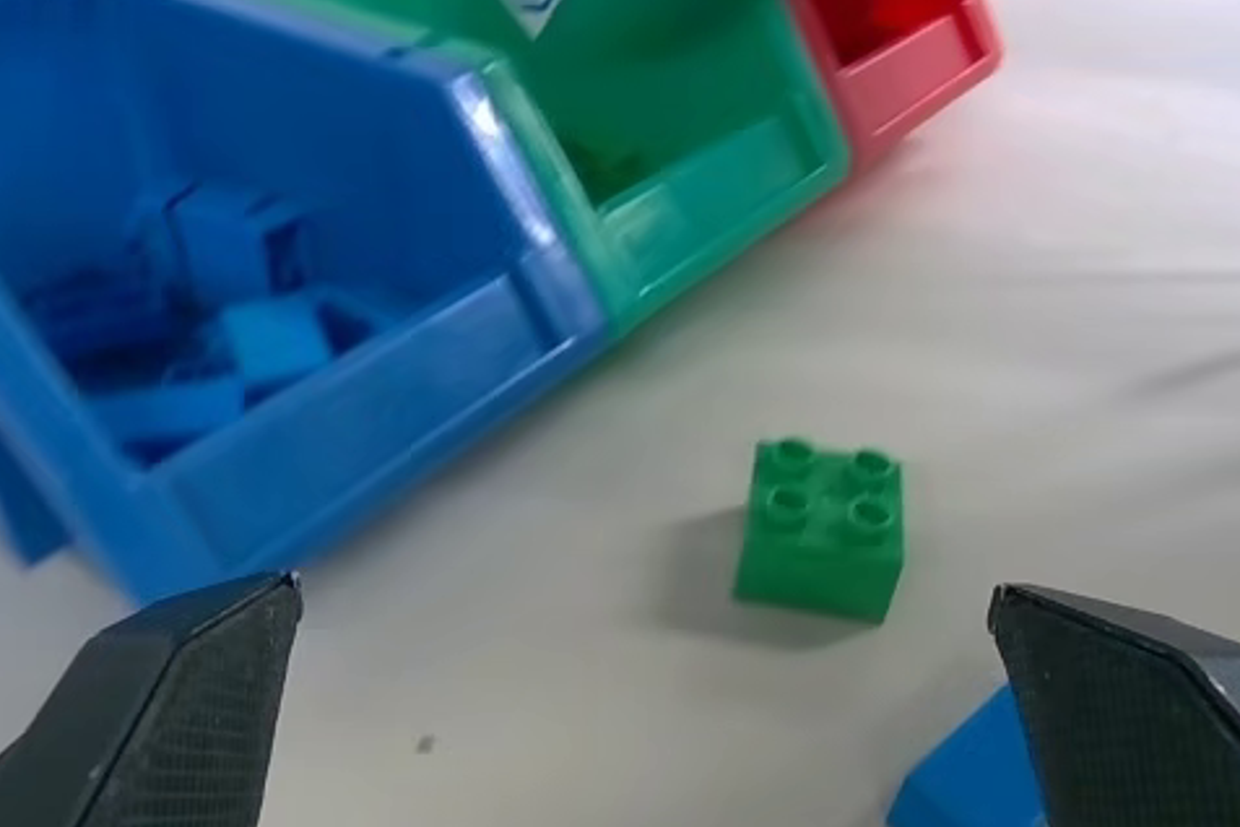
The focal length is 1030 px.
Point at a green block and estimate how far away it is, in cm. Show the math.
Position in the image: (822, 521)
Edge pixels: (746, 516), (902, 541)
Apparent size = √((902 - 746)² + (541 - 516)²) = 158 px
Actual size ≈ 3.2 cm
Distance from the camera = focal length × actual size / apparent size = 1030 × 3.2 / 158 = 20.9 cm
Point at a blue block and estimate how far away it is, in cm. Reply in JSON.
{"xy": [973, 812], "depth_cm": 16.7}
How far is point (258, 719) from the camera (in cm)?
9.0
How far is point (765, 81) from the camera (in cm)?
30.9
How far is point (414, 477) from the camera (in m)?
0.209
